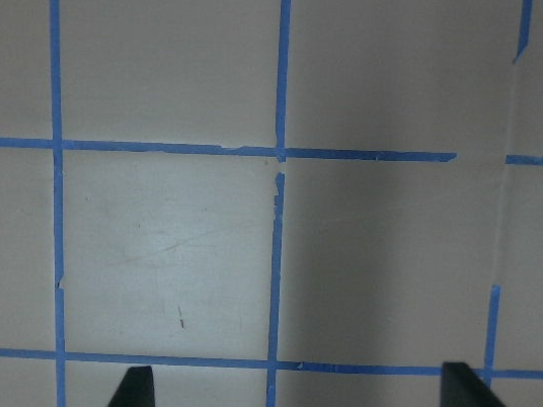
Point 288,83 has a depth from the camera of 48.8 cm.
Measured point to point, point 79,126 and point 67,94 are 3.4 cm apart.
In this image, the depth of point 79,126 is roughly 49.2 cm.
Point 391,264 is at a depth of 51.3 cm.
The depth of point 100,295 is 51.6 cm.
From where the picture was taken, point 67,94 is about 48.8 cm away.
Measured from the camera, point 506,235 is 50.9 cm away.
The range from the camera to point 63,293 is 51.5 cm.
